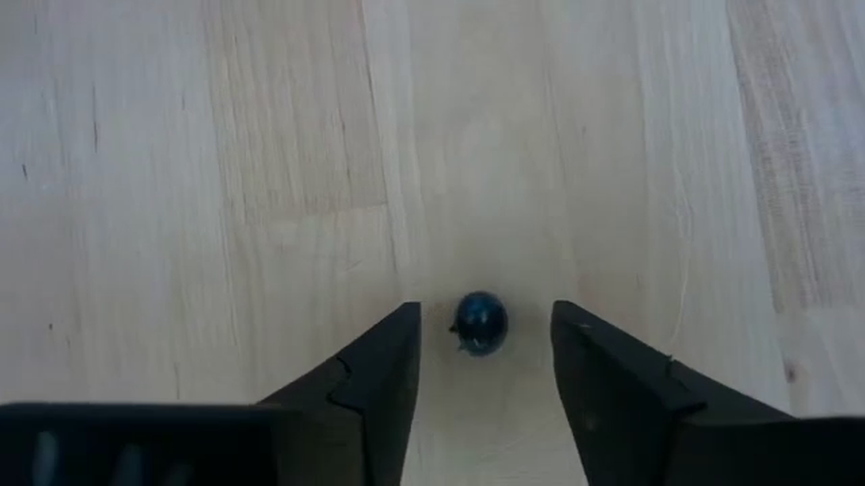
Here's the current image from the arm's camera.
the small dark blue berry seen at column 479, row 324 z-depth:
11.1 centimeters
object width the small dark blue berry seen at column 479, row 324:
1.4 centimeters
